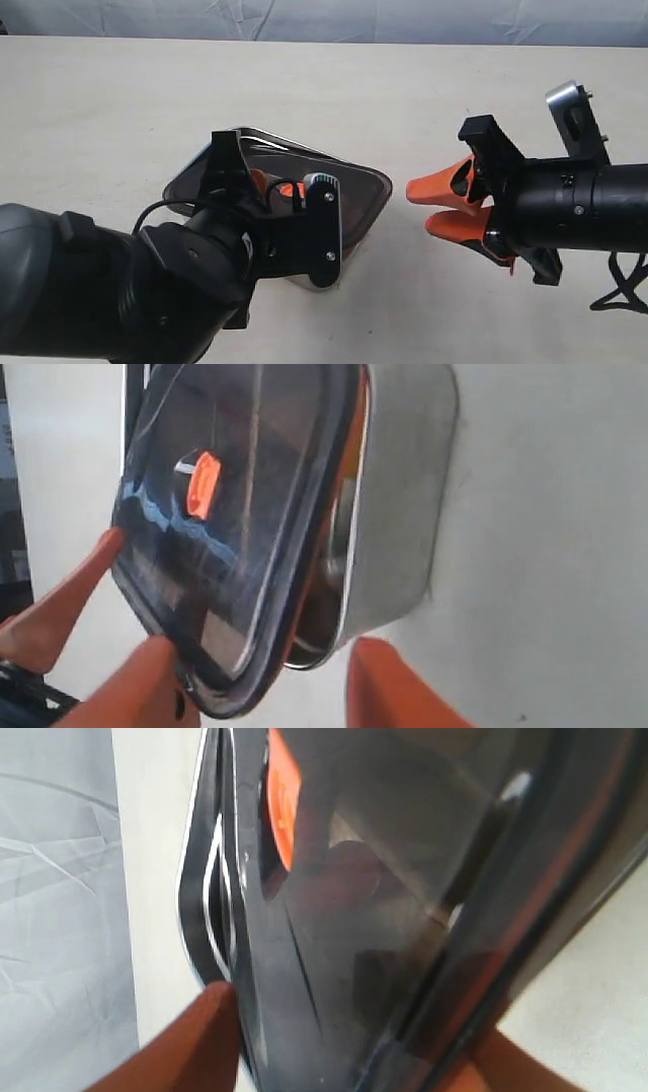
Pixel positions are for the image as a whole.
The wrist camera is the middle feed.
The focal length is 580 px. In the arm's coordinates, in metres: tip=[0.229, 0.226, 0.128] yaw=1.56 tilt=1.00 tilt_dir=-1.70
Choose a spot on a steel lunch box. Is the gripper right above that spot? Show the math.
Steel lunch box: pixel (402, 479)
Going straight down, the gripper lands at: (622, 569)
Gap right in the image ≈ -0.072 m
Gap up in the image ≈ 0.021 m
Image right, in the arm's axes = (cos(yaw), sin(yaw)) = (cos(1.56), sin(1.56)) = (0.011, 1.000)
Image up, in the arm's axes = (-sin(yaw), cos(yaw)) = (-1.000, 0.011)
Move = gap right · image right + gap up · image up = -0.072 · (0.011, 1.000) + 0.021 · (-1.000, 0.011) = (-0.022, -0.072) m
Goal = tip + move = (0.229, 0.226) + (-0.022, -0.072) = (0.207, 0.154) m
Distance to move = √((-0.022)² + (-0.072)²) = 0.075 m
Lined up (within 0.02 m)? 0.075 ≥ 0.02, so no
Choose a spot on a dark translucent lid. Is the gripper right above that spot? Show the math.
Dark translucent lid: pixel (233, 490)
Going straight down, the gripper lands at: (622, 569)
Gap right in the image ≈ -0.108 m
Gap up in the image ≈ 0.015 m
Image right, in the arm's axes = (cos(yaw), sin(yaw)) = (cos(1.56), sin(1.56)) = (0.011, 1.000)
Image up, in the arm's axes = (-sin(yaw), cos(yaw)) = (-1.000, 0.011)
Move = gap right · image right + gap up · image up = -0.108 · (0.011, 1.000) + 0.015 · (-1.000, 0.011) = (-0.016, -0.108) m
Goal = tip + move = (0.229, 0.226) + (-0.016, -0.108) = (0.213, 0.118) m
Distance to move = √((-0.016)² + (-0.108)²) = 0.109 m
Lined up (within 0.02 m)? 0.109 ≥ 0.02, so no
